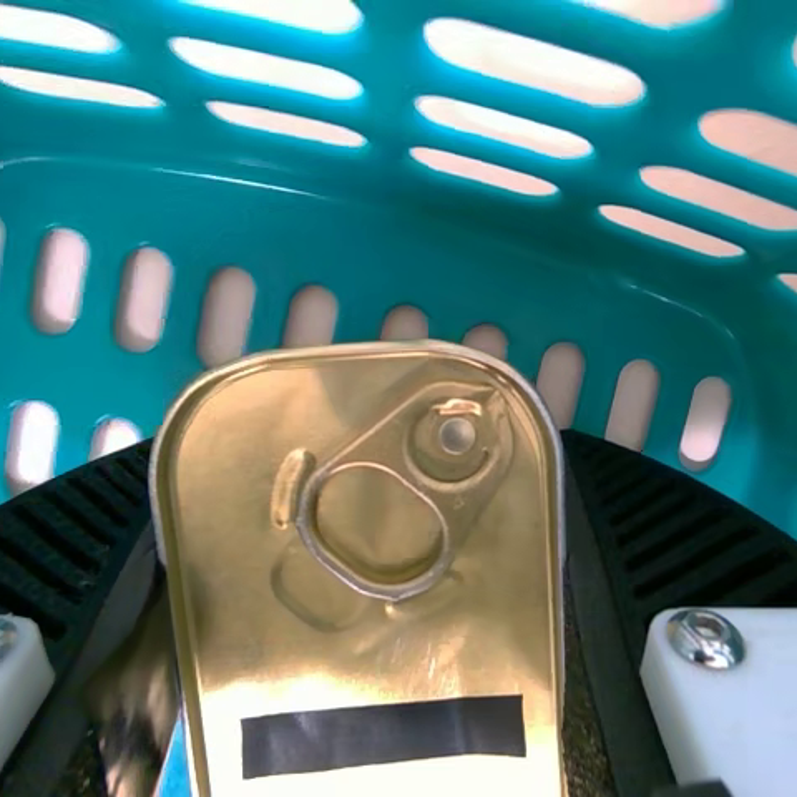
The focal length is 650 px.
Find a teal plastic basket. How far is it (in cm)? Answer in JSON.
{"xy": [138, 175], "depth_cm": 13.3}
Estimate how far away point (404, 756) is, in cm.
9.7
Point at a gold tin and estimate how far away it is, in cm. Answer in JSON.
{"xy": [356, 498], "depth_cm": 9.6}
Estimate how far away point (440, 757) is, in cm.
9.7
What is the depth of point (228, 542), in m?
0.096
